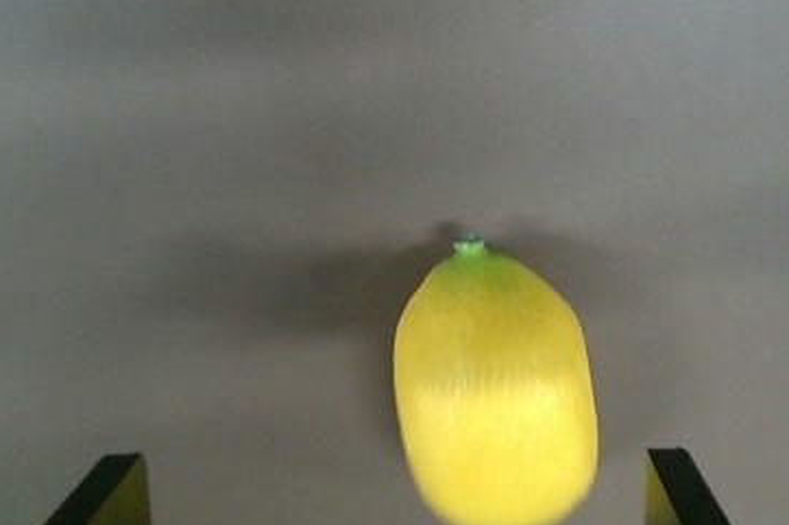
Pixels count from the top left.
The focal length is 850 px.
Operator: How far apart sideways are the gripper tips and the lemon, and in what direction in inches?
Robot: It's 0.9 inches right.
Operator: Quick one: depth of the lemon in inches?
Robot: Maybe 9.0 inches.
